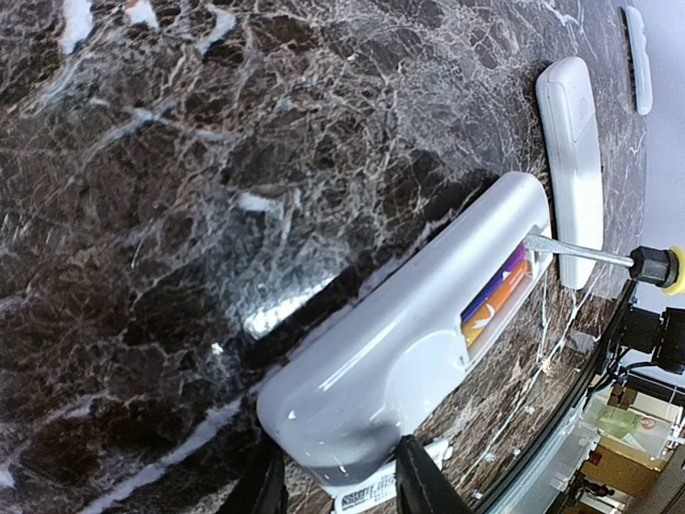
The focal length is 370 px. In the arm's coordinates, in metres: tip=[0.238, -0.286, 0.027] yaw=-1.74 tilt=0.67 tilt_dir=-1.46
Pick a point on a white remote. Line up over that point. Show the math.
White remote: at (564, 88)
Where the gripper would land: (342, 453)
Offset right in the picture: about 0.126 m
Offset up in the picture: about 0.115 m
Picture right, in the arm's axes = (cos(yaw), sin(yaw)) = (cos(-1.74), sin(-1.74)) = (-0.168, -0.986)
Picture up, in the arm's axes = (-sin(yaw), cos(yaw)) = (0.986, -0.168)
Move = offset right * picture right + offset up * picture up = 0.126 * (-0.168, -0.986) + 0.115 * (0.986, -0.168) = (0.092, -0.144) m
New position = tip + move = (0.238, -0.286) + (0.092, -0.144) = (0.330, -0.430) m
Distance to move = sqrt(0.092^2 + (-0.144)^2) = 0.171 m
Lined up before moving (within 0.02 m)? 0.171 >= 0.02, so no
